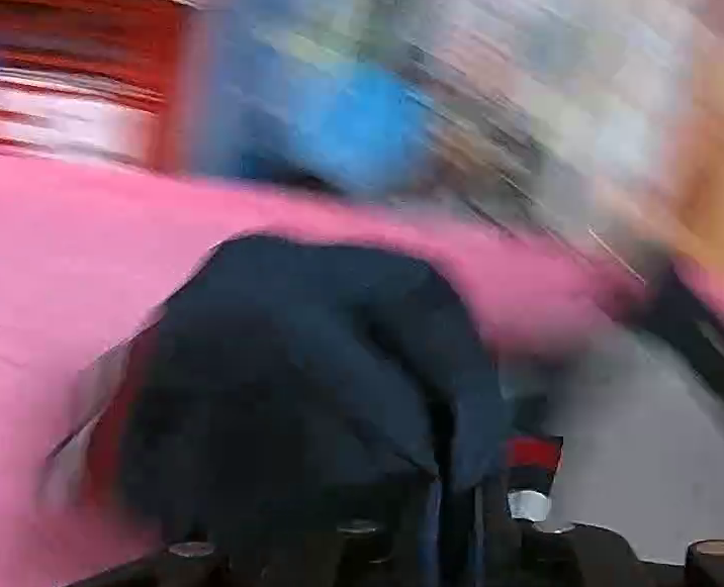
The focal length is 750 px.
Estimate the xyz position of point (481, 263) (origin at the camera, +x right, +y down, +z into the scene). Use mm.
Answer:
(73, -19, 460)

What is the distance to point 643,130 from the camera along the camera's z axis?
514 mm

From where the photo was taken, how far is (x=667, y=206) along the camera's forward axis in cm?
51.6

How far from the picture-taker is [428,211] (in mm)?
521

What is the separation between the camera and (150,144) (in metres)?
0.45

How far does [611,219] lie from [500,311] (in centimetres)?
15.7

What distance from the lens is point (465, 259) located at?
18.04 inches

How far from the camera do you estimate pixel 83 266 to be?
0.36 m

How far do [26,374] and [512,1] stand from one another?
36.6 cm

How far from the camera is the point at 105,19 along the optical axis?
1.316 feet

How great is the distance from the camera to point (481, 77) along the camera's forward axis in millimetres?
488

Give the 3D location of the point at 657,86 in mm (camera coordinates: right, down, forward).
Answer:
(206, -149, 497)

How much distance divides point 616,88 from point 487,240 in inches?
5.82

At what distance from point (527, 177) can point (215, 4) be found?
0.25 metres

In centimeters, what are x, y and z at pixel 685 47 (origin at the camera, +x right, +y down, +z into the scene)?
(22.2, -17.6, 48.1)

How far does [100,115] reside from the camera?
1.413 ft

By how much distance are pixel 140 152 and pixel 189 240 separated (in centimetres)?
8.2
